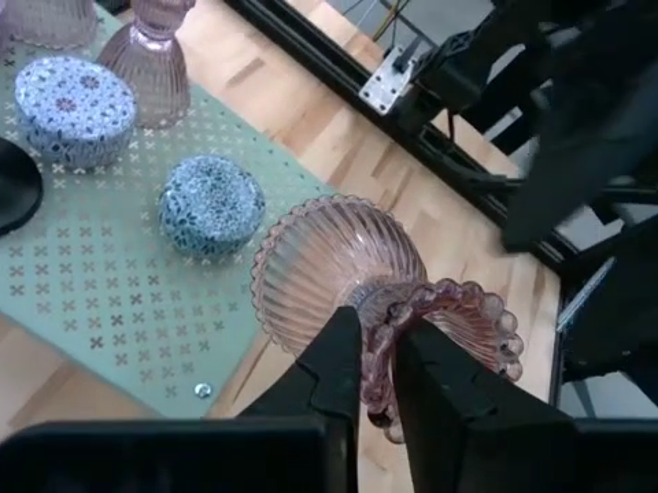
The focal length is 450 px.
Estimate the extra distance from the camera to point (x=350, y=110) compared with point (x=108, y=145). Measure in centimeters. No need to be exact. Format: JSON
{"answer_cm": 39}
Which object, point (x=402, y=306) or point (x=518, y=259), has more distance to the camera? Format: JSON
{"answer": "point (x=518, y=259)"}
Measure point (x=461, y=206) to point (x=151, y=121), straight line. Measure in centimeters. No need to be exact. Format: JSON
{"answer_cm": 49}
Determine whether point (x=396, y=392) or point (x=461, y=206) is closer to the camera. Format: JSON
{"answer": "point (x=396, y=392)"}
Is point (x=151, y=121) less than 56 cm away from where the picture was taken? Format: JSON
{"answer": true}
